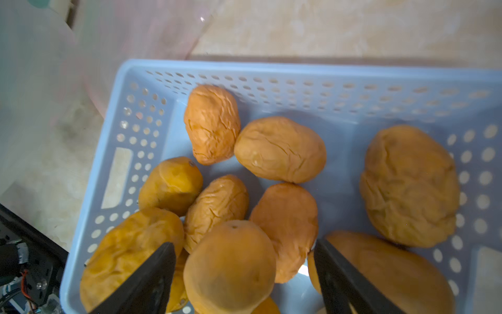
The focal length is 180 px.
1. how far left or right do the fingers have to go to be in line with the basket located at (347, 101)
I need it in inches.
Right 4 in.
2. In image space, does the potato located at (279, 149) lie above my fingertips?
Yes.
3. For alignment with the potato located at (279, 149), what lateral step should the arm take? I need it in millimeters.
Right 31 mm.
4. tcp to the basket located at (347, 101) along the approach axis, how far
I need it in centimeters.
10 cm.
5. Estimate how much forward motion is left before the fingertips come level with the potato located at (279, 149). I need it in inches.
3 in.
